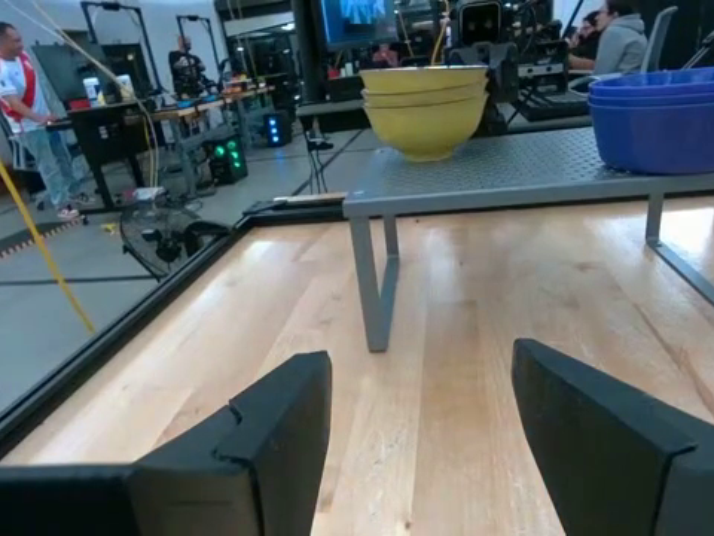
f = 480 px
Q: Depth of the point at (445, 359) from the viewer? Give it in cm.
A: 39.5 cm
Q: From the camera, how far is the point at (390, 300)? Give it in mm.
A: 502 mm
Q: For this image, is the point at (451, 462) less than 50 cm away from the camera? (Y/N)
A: Y
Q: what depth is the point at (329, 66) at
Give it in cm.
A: 111.1 cm
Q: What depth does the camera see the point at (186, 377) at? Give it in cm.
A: 42.4 cm
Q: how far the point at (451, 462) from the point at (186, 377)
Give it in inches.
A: 9.7 in
